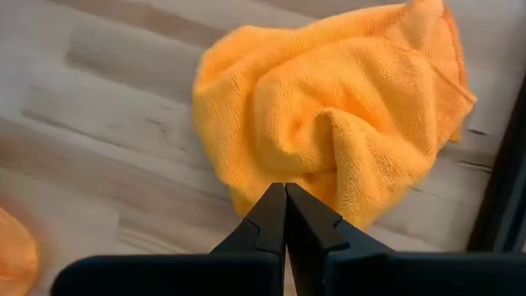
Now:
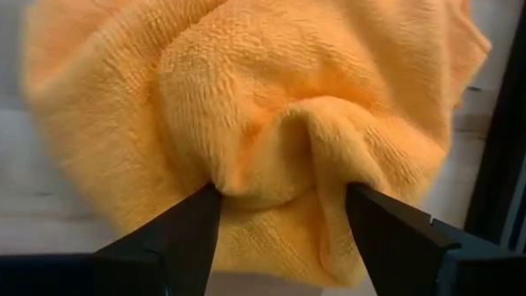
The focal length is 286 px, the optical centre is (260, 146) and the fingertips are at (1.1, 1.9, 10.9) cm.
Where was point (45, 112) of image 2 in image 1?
[199, 102]
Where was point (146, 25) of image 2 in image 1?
[255, 64]
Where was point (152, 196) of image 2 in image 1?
[238, 151]
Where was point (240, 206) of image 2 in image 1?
[289, 167]
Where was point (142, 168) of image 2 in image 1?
[237, 135]
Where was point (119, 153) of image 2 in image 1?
[228, 126]
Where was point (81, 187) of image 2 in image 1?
[204, 143]
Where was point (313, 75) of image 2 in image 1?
[339, 99]
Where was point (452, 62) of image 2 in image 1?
[440, 106]
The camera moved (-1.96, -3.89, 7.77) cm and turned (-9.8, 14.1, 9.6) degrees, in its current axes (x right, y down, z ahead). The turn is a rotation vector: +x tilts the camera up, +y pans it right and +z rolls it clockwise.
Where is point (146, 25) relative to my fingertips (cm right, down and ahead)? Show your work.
In image 1: (255, 64)
Lens distortion: small, but the shift is too small to rely on once the turn is undone
Depth ≈ 9.1 cm
Right of the camera = (x − centre x) × depth / focal length = (146 − 260) × 9.1 / 286 = -3.6 cm
Down from the camera = (y − centre y) × depth / focal length = (25 − 146) × 9.1 / 286 = -3.8 cm
Offset = (right, down, depth) − fingertips = (-3.6, -3.8, 9.1) − (1.1, 1.9, 10.9) = (-4.7, -5.7, -1.8) cm
Would the fingertips close on that exact spot? no
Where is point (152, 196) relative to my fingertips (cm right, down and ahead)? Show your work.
In image 1: (238, 151)
Lens distortion: small
With the camera's turn undone = (238, 151) rotated by (9.8, -14.1, -9.6) degrees = (161, 111)
Parallax in y = 111 − 196 = -85 px
Pixels from centre = 111 − 146 = -35 px
Depth = (focal length × move down − pixels from centre × move ahead) / parallax = (286 × (-3.89) − (-35) × 7.77) / (-85) = (-1112.54 − (-271.95)) / (-85) = -840.59 / (-85) = 9.9 cm
Right of the camera = (x − centre x) × depth / focal length = (152 − 260) × 9.9 / 286 = -3.7 cm
Down from the camera = (y − centre y) × depth / focal length = (196 − 146) × 9.9 / 286 = 1.7 cm
Offset = (right, down, depth) − fingertips = (-3.7, 1.7, 9.9) − (1.1, 1.9, 10.9) = (-4.8, -0.2, -1.0) cm
Would the fingertips close on that exact spot? maybe
